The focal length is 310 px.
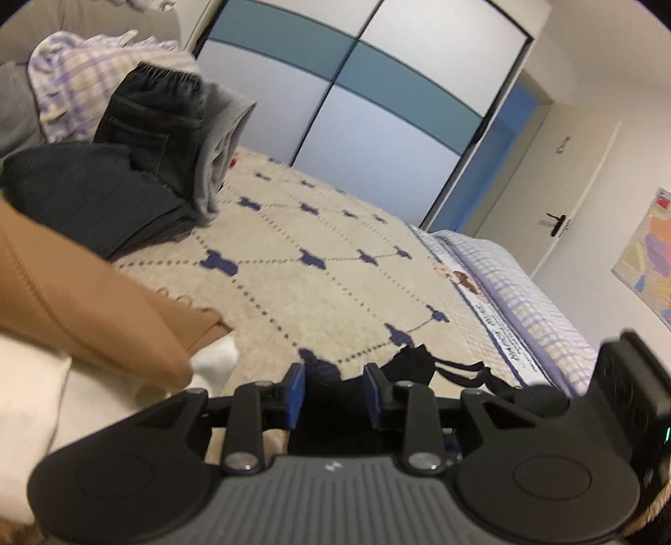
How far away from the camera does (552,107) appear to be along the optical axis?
1881 mm

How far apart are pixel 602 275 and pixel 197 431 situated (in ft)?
7.366

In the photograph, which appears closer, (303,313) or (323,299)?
(303,313)

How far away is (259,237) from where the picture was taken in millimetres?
574

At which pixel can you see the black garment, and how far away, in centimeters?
[409,363], 44.3 centimeters

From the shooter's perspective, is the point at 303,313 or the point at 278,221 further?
the point at 278,221

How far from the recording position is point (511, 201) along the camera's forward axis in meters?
2.244

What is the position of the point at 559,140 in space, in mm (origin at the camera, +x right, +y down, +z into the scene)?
(1826, -1263, 1817)

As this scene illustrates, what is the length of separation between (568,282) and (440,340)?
1778 millimetres

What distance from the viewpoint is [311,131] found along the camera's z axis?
150.9 centimetres

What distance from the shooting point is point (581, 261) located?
5.336 feet

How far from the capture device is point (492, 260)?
1230 millimetres

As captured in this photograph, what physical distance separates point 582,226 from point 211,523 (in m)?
2.436

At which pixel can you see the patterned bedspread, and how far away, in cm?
(319, 289), 52.7 cm

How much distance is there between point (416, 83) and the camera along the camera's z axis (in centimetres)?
138.3

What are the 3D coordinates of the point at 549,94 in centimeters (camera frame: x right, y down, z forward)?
(184.7, -172.9, 177.9)

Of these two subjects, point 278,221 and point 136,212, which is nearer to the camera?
point 136,212

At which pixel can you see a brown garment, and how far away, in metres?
(84, 301), 0.121 metres

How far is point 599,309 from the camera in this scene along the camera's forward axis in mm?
1443

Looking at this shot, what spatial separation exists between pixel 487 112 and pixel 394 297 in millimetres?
1599
